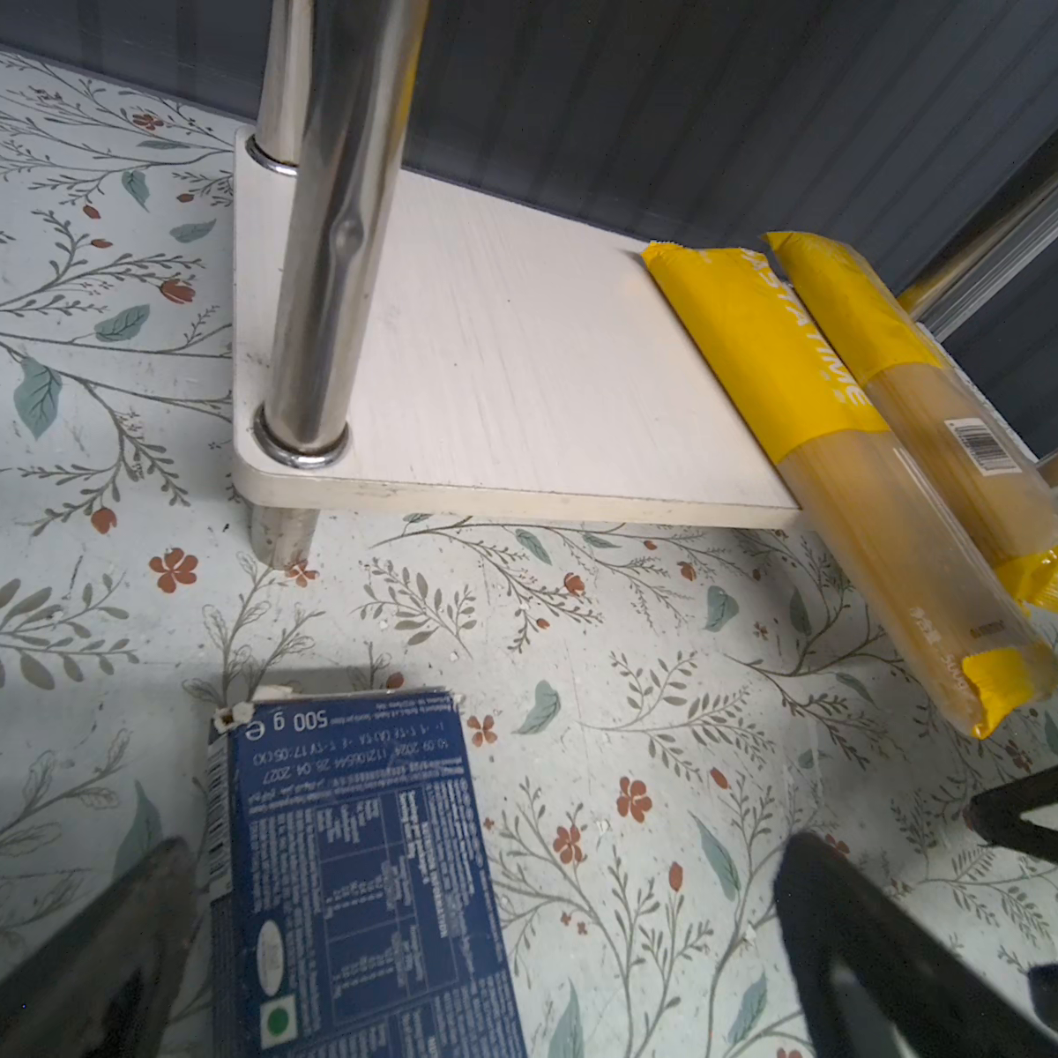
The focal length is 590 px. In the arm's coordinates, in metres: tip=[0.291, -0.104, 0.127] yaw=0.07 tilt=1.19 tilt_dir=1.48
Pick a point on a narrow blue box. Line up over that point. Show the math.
Narrow blue box: at (365, 909)
Spot straight below the gripper: (373, 935)
Error right in the picture ≈ -0.003 m
Error up in the picture ≈ 0.005 m
Picture right, in the arm's axes = (cos(yaw), sin(yaw)) = (cos(0.07), sin(0.07)) = (0.998, 0.070)
Picture up, in the arm's axes = (-sin(yaw), cos(yaw)) = (-0.070, 0.998)
Move = error right × picture right + error up × picture up = -0.003 × (0.998, 0.070) + 0.005 × (-0.070, 0.998) = (-0.003, 0.005) m
New position = tip + move = (0.291, -0.104) + (-0.003, 0.005) = (0.288, -0.099) m
Length of the move = √((-0.003)² + 0.005²) = 0.006 m
Lined up before the move (within 0.02 m)? 0.006 < 0.02, so yes
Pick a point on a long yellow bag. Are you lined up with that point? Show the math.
Long yellow bag: at (976, 655)
Spot straight below the gripper: (373, 935)
Error right in the picture ≈ 0.210 m
Error up in the picture ≈ 0.087 m
Picture right, in the arm's axes = (cos(yaw), sin(yaw)) = (cos(0.07), sin(0.07)) = (0.998, 0.070)
Picture up, in the arm's axes = (-sin(yaw), cos(yaw)) = (-0.070, 0.998)
Move = error right × picture right + error up × picture up = 0.210 × (0.998, 0.070) + 0.087 × (-0.070, 0.998) = (0.203, 0.102) m
New position = tip + move = (0.291, -0.104) + (0.203, 0.102) = (0.494, -0.002) m
Length of the move = √(0.203² + 0.102²) = 0.227 m
Lined up (within 0.02 m)? 0.227 ≥ 0.02, so no
